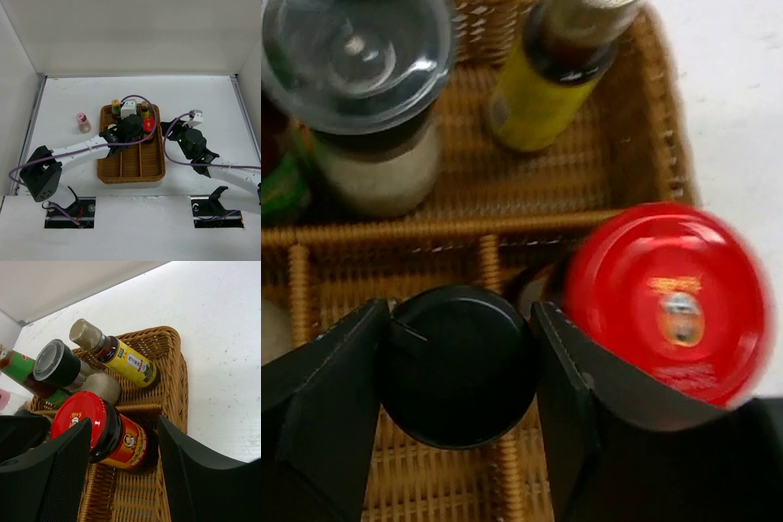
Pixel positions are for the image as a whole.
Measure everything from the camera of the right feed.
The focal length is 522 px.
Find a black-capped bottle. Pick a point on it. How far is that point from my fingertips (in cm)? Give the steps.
Where the fingertips would meet: at (459, 313), depth ≈ 14.9 cm
Black-capped bottle: at (456, 389), depth ≈ 12.6 cm
Forward = object depth - fingertip depth = 12.6 - 14.9 = -2.3 cm
Right of the fingertips ≈ 0.0 cm
Down from the fingertips ≈ 1.6 cm
Straight-line distance = sqrt(forward^2 + right^2 + down^2) = sqrt((-2.3)^2 + 0.0^2 + 1.6^2) = 2.8 cm
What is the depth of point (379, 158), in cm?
19.6
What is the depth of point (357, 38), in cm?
15.5
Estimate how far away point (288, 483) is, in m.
0.068
